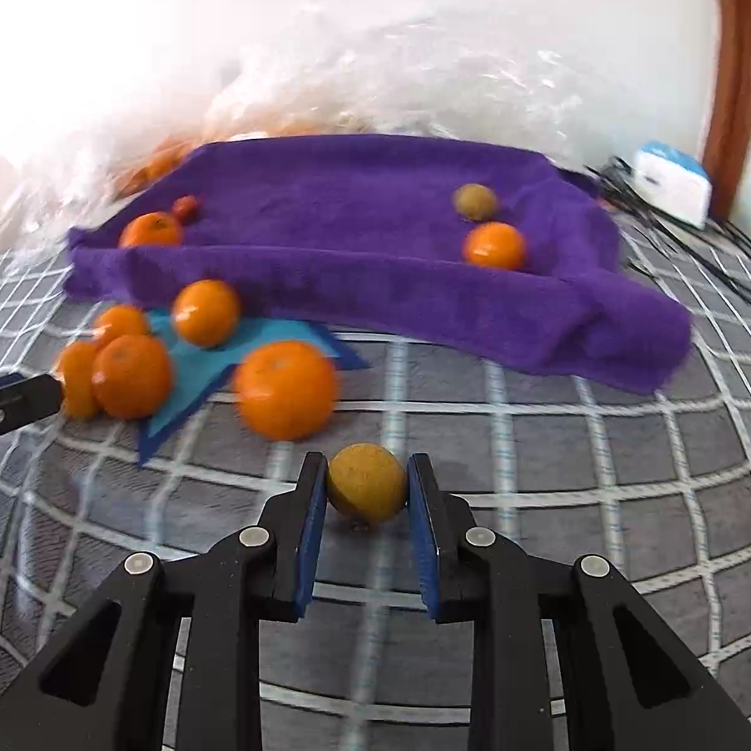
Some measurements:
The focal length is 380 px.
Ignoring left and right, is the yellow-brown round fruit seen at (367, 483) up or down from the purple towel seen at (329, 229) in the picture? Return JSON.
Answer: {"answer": "down"}
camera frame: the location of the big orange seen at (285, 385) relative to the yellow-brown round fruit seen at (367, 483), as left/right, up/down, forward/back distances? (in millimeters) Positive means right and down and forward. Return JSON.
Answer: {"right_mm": -29, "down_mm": -26, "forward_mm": 30}
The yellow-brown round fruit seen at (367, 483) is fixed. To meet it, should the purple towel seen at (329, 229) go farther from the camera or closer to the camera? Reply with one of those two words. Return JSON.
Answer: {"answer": "closer"}
